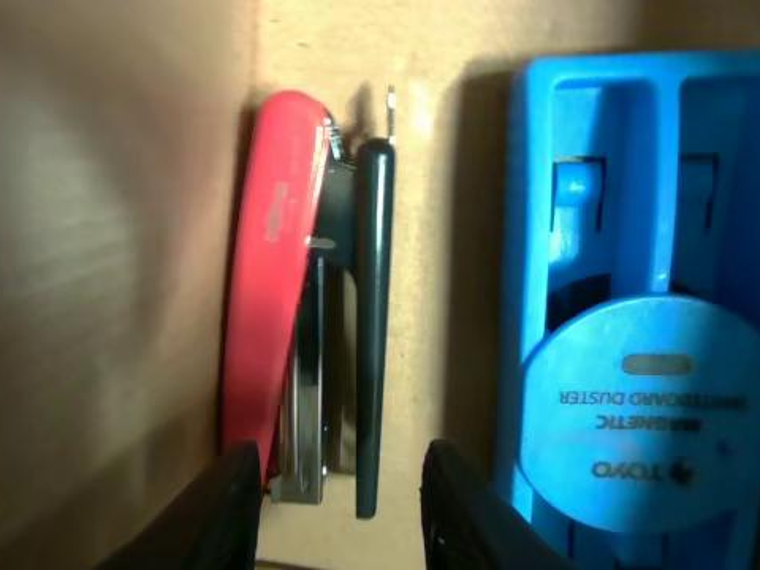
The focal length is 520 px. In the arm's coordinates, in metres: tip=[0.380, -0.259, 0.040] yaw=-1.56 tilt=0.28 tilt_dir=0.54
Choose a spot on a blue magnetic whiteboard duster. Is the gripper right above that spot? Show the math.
Blue magnetic whiteboard duster: pixel (665, 143)
Spot straight below the gripper: (348, 405)
Gap right in the picture ~ 0.059 m
Gap up in the picture ~ 0.059 m
Picture right, in the arm's axes = (cos(yaw), sin(yaw)) = (cos(-1.56), sin(-1.56)) = (0.011, -1.000)
Picture up, in the arm's axes = (-sin(yaw), cos(yaw)) = (1.000, 0.011)
Move = gap right * picture right + gap up * picture up = 0.059 * (0.011, -1.000) + 0.059 * (1.000, 0.011) = (0.060, -0.058) m
Target = tip + move = (0.380, -0.259) + (0.060, -0.058) = (0.440, -0.317) m
Distance to move = sqrt(0.060**2 + (-0.058)**2) = 0.083 m
Lined up (within 0.02 m)? 0.083 >= 0.02, so no
